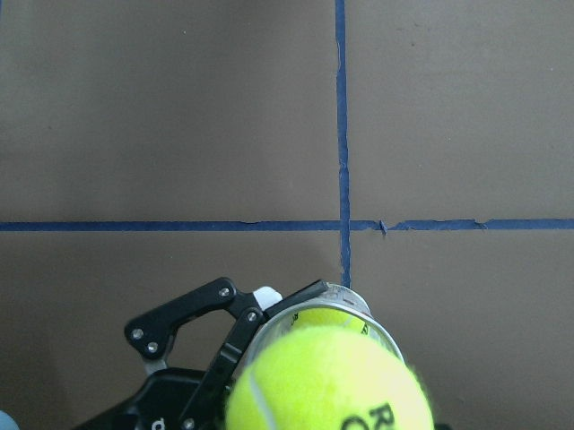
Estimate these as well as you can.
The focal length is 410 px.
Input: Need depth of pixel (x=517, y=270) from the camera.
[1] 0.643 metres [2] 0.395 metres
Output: [2] 0.395 metres
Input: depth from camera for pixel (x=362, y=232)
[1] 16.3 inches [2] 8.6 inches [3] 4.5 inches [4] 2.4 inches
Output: [1] 16.3 inches
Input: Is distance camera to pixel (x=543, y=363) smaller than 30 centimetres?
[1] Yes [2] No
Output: [2] No
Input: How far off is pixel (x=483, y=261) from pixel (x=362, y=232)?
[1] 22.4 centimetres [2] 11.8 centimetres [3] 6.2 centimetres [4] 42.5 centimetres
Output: [2] 11.8 centimetres
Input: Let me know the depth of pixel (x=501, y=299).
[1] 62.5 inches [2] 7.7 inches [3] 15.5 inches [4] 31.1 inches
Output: [3] 15.5 inches
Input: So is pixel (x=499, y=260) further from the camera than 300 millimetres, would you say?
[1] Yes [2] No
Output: [1] Yes
